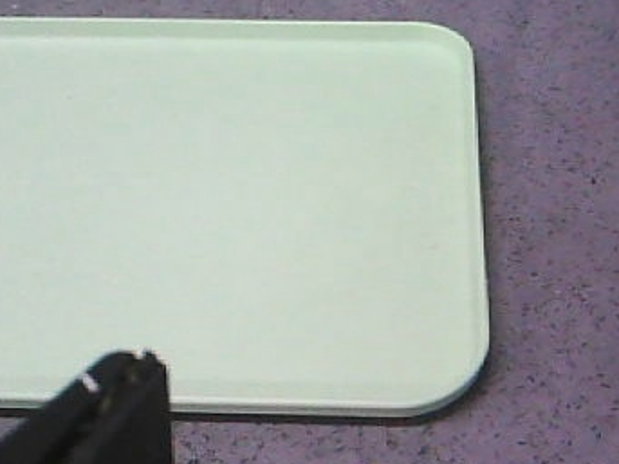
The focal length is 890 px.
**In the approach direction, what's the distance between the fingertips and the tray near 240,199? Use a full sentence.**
Ignoring sideways offset, the tray near 240,199 is ahead of the fingertips along the approach axis by 28.3 centimetres.

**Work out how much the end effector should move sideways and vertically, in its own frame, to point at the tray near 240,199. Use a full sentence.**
To line the gripper up with the tray near 240,199 in its own frame, it should move 7.3 centimetres to the left and 8.9 centimetres down.

